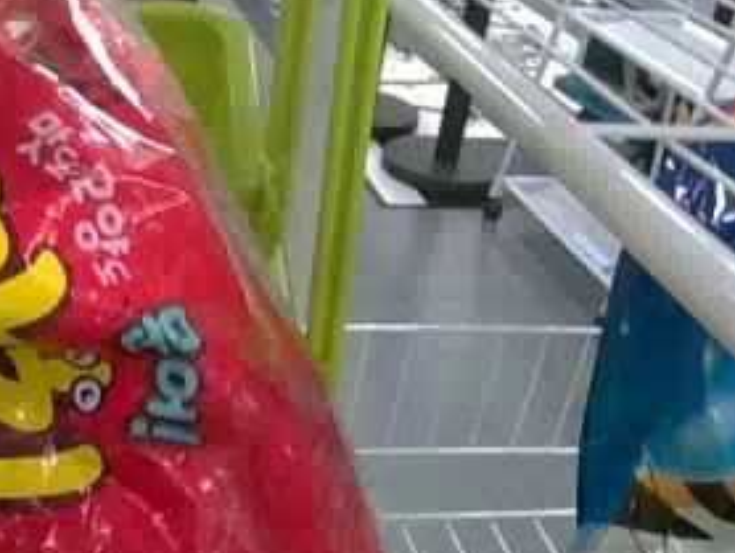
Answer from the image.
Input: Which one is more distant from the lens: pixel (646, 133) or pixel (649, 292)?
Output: pixel (649, 292)
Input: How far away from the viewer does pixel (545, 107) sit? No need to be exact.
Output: 24cm
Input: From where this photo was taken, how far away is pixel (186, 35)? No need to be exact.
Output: 42cm
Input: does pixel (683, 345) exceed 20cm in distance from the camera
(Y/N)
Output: Y
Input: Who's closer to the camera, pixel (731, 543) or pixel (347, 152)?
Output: pixel (347, 152)
